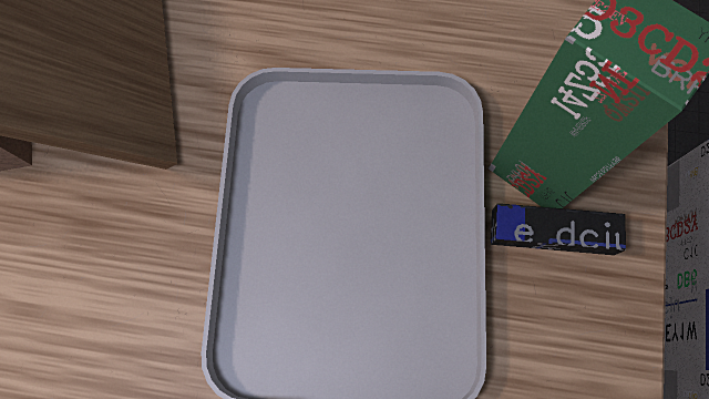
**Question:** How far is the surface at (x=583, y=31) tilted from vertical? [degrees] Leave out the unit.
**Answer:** 90

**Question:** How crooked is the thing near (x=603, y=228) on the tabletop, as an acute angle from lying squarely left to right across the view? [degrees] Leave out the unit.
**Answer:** 6

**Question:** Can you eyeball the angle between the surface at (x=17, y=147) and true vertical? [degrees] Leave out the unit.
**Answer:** 0

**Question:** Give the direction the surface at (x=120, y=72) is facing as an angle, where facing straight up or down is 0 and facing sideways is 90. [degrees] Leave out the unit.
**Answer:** 57

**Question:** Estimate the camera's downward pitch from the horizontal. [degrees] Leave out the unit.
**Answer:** 74

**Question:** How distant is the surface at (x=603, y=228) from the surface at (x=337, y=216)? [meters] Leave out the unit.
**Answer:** 0.153

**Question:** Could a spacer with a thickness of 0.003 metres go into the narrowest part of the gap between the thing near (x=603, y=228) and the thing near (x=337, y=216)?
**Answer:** yes

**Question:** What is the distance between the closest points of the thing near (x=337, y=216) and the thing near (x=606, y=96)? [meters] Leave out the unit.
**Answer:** 0.006

